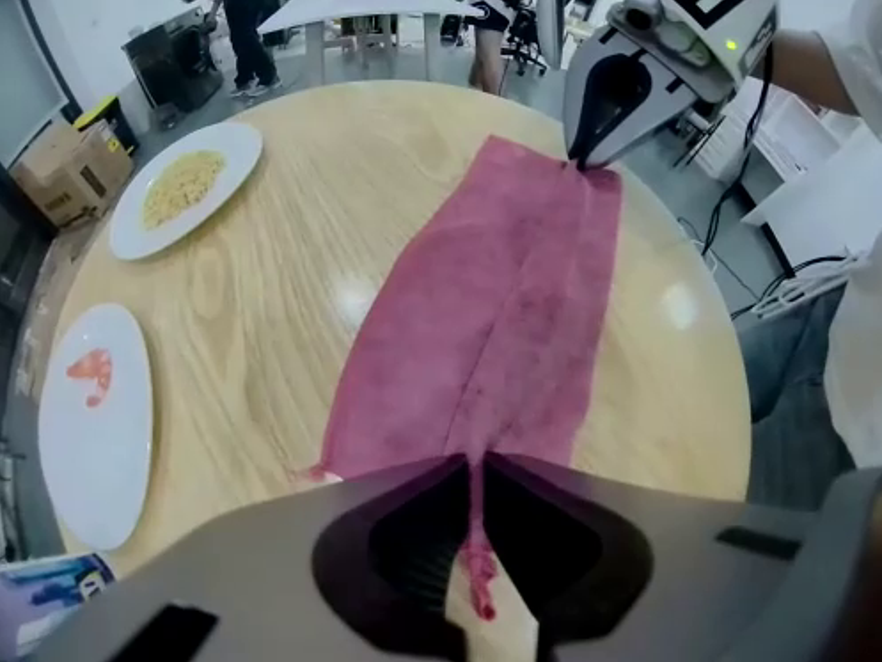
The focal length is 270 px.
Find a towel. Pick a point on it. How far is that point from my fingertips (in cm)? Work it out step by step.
Where the fingertips would meet: pixel (490, 447), depth ≈ 11.0 cm
Towel: pixel (494, 300), depth ≈ 15.1 cm
Ahead = object depth − fingertip depth = 15.1 − 11.0 = 4.1 cm
Right of the fingertips ≈ 0.4 cm
Down from the fingertips ≈ -6.7 cm
Distance = √(ahead² + right² + down²) = √(4.1² + 0.4² + (-6.7)²) = 7.9 cm
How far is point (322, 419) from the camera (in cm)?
11.2
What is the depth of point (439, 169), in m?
0.184
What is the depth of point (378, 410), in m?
0.126
